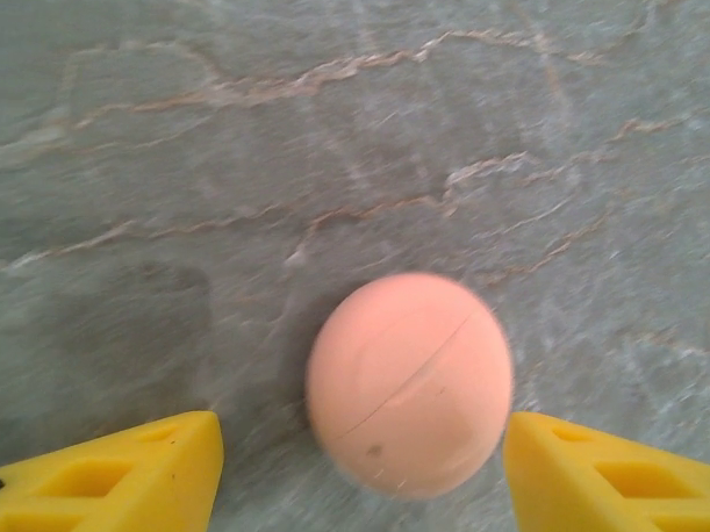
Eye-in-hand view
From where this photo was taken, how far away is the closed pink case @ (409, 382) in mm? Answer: 93
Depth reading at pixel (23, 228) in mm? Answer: 86
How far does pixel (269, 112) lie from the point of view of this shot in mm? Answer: 108
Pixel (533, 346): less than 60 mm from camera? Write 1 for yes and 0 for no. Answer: 0
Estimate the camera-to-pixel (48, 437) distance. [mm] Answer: 84
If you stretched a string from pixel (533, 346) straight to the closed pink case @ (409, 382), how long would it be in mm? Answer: 60
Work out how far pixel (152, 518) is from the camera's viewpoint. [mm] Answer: 64
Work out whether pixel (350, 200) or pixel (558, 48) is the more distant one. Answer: pixel (558, 48)
